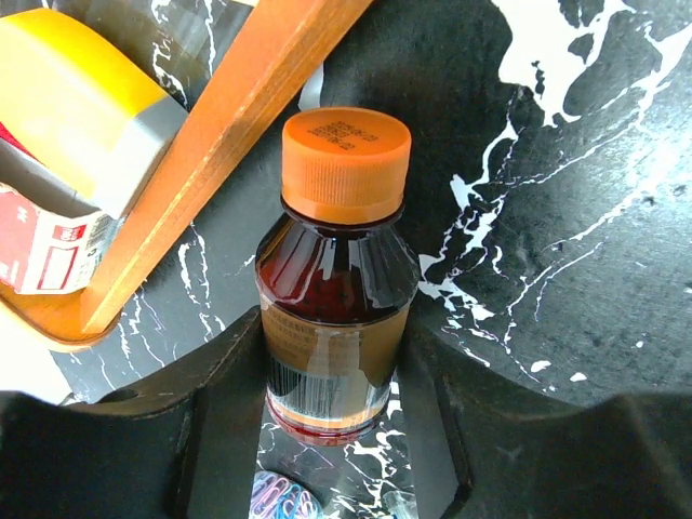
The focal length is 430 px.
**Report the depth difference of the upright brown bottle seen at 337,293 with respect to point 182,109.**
-0.027 meters.

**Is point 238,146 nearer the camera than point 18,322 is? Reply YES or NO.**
YES.

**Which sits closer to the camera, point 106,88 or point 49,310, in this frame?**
Point 106,88.

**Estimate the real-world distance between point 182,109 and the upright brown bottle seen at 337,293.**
0.076 meters.

